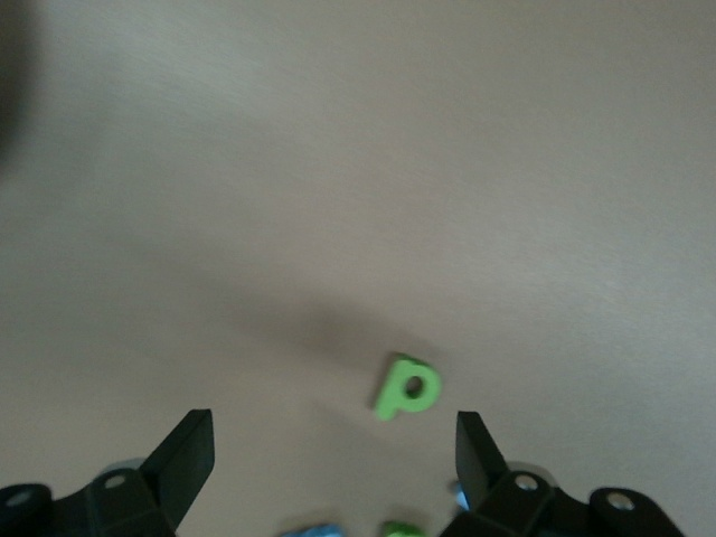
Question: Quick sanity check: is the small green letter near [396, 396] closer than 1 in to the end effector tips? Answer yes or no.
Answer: no

